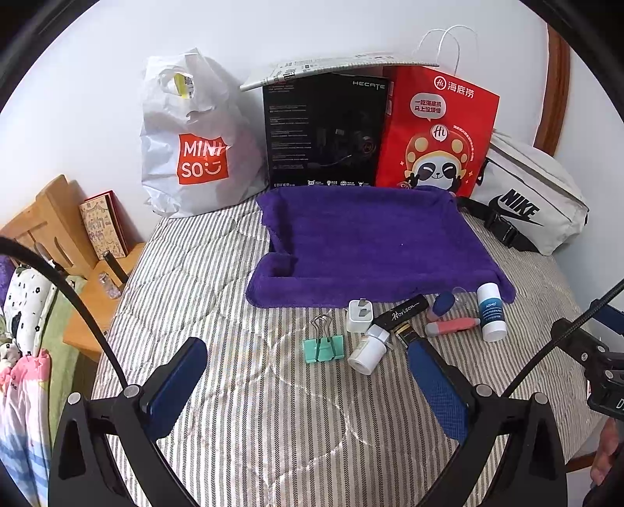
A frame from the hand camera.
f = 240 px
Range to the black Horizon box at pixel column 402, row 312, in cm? 26.5 cm.
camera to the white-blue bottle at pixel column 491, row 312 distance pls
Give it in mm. 236 mm.
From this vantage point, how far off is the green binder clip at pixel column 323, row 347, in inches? 9.3 in.
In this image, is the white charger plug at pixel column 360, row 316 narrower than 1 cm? No.
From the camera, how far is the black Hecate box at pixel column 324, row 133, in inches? 14.3 in.
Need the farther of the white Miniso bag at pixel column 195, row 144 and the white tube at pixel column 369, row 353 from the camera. The white Miniso bag.
